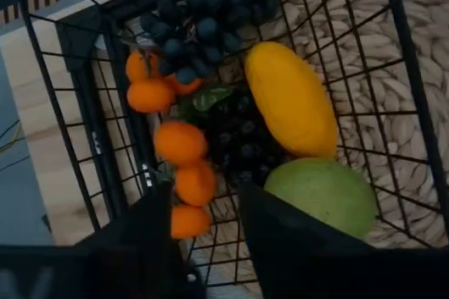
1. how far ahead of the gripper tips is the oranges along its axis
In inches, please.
Approximately 4.9 inches
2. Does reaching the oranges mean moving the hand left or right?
Left
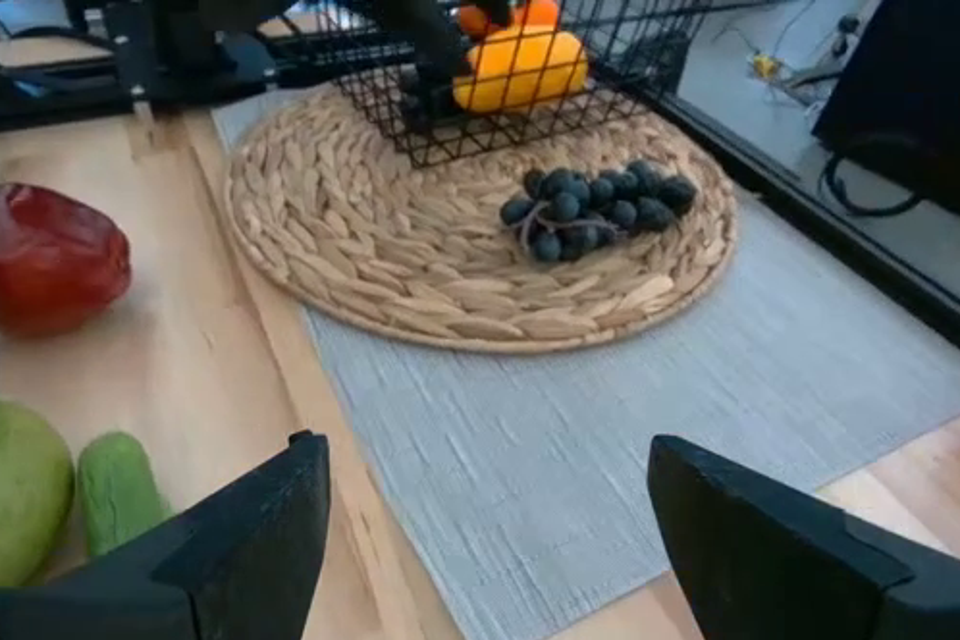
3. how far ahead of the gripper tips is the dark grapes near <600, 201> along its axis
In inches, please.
Approximately 11.6 inches
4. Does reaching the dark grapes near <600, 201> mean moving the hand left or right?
Right
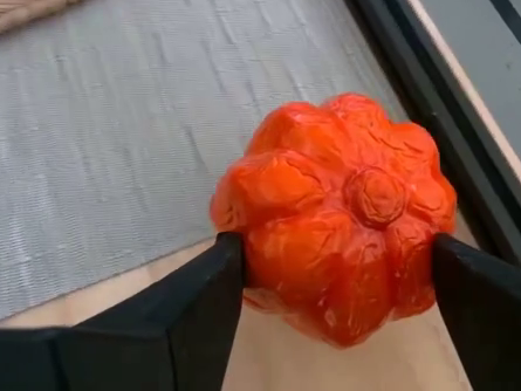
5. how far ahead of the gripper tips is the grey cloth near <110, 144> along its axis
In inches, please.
Approximately 2.5 inches
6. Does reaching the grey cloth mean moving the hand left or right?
Left
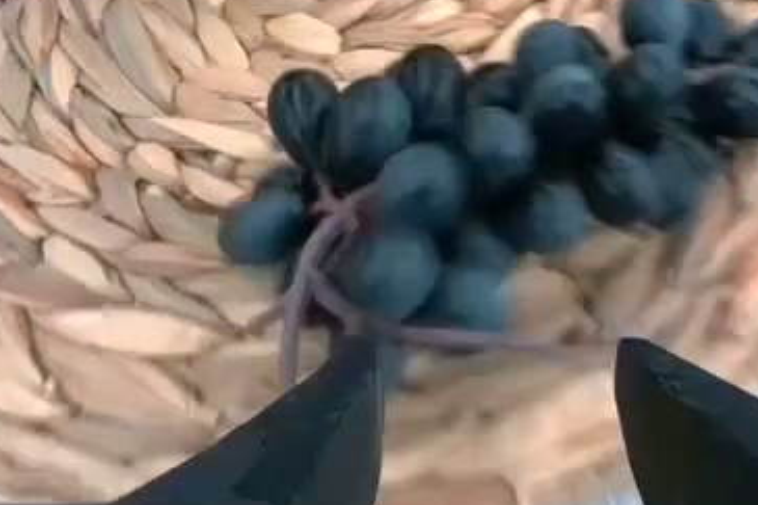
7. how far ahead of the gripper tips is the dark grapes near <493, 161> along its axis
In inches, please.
Approximately 1.5 inches
